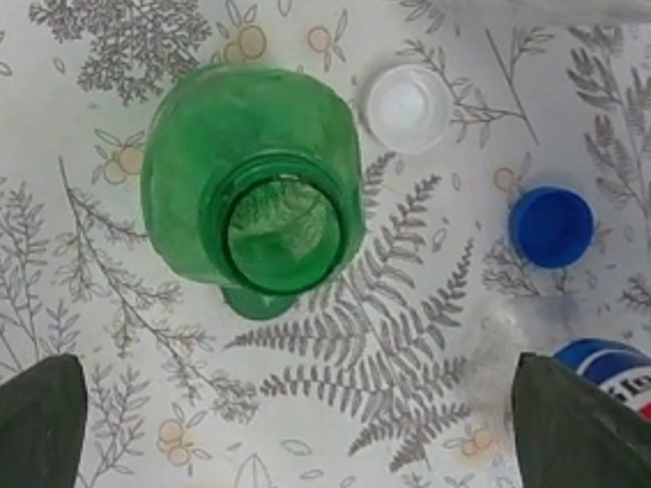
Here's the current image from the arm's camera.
(1) Quick check: is the white cap at (x=406, y=102) more than 0.07 meters wide?
Solution: nope
(2) To sit in the horizontal centre of the image, should the blue cap at (x=553, y=224) move right or left?
Solution: left
(3) Image-space vertical direction needed to move the blue cap at (x=553, y=224) onto the white cap at (x=406, y=102): up or down?
Solution: up
(4) Can you confirm whether the blue cap at (x=553, y=224) is wider than 0.019 meters?
Solution: yep
(5) What horizontal direction, left or right, takes the white cap at (x=406, y=102) to the green bottle in this picture?
Solution: left
(6) Camera-relative depth: does the white cap at (x=406, y=102) move closer or farther to get to the green bottle?
Solution: closer
(7) Is the blue cap at (x=553, y=224) supposed to come closer to the camera or go farther from the camera to get to the green bottle?
Solution: closer
